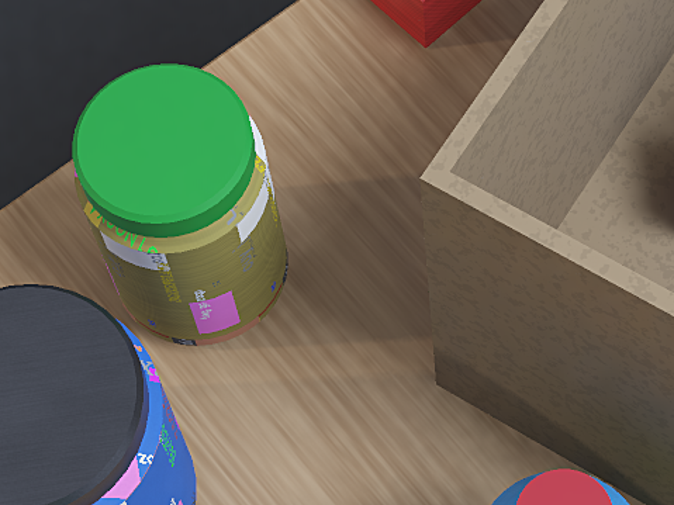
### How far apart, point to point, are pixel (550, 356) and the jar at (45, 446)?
Somewhere around 16.7 cm.

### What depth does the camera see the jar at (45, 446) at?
Depth: 65.5 cm.

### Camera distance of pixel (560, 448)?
The camera is 74.7 cm from pixel (560, 448).

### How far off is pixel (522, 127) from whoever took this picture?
It's 66.8 cm away.

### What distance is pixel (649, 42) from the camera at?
I'd estimate 77.1 cm.

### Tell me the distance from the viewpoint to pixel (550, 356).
The camera is 67.6 cm from pixel (550, 356).

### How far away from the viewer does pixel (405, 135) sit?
Roughly 81.7 cm.

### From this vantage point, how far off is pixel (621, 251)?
The depth is 78.5 cm.

